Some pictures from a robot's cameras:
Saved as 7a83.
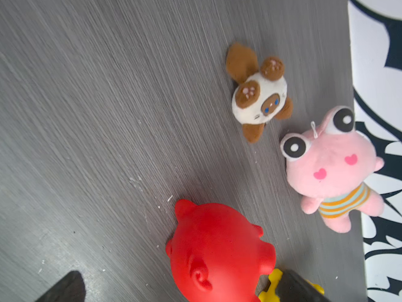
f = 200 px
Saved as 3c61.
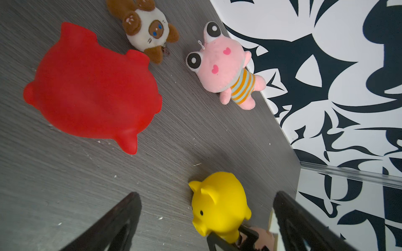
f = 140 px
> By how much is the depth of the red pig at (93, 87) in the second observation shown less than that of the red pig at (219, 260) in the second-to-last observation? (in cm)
6.2
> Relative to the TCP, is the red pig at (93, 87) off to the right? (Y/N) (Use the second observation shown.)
N
